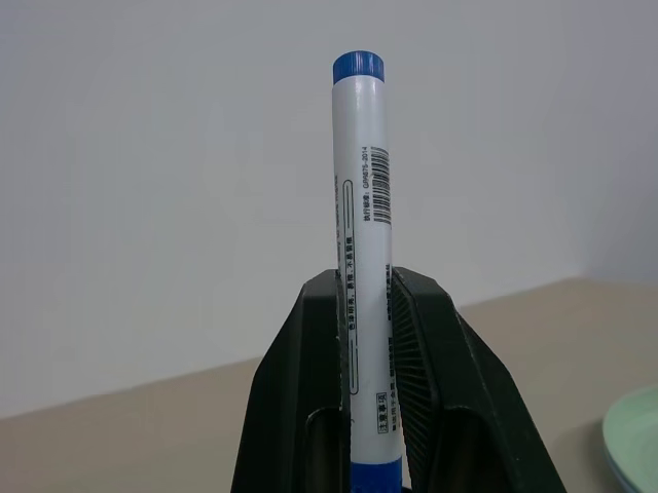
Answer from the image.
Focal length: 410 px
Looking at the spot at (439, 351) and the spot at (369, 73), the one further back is the spot at (369, 73).
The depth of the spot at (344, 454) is 61mm.
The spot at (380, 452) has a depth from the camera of 90mm.
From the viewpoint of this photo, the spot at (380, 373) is 91mm away.
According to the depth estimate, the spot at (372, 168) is 97mm from the camera.
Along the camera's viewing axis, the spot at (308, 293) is 79mm out.
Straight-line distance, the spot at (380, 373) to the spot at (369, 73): 73mm.
